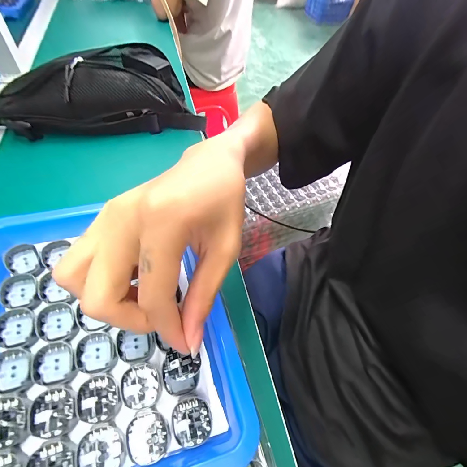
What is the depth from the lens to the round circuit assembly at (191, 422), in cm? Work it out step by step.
Opposite edges: (192, 396), (192, 447)
True size across the view ~ 3.2 cm
Size in pixels = 447 - 396 = 51 px
Focal length ~ 270 px
Distance from the camera = focal length * true size / size in pixels = 270 * 3.2 / 51 = 16.9 cm
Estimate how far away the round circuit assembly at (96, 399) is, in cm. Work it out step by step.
Opposite edges: (99, 375), (99, 423)
True size across the view ~ 3.1 cm
Size in pixels = 423 - 375 = 48 px
Distance from the camera = focal length * true size / size in pixels = 270 * 3.1 / 48 = 17.4 cm
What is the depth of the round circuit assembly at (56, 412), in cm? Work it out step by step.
Opposite edges: (54, 388), (54, 438)
True size across the view ~ 3.1 cm
Size in pixels = 438 - 388 = 50 px
Distance from the camera = focal length * true size / size in pixels = 270 * 3.1 / 50 = 16.7 cm
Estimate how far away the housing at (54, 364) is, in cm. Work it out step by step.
Opposite edges: (55, 342), (54, 384)
True size across the view ~ 2.9 cm
Size in pixels = sqrt((55 - 54)**2 + (384 - 342)**2) = 42 px
Distance from the camera = focal length * true size / size in pixels = 270 * 2.9 / 42 = 18.6 cm
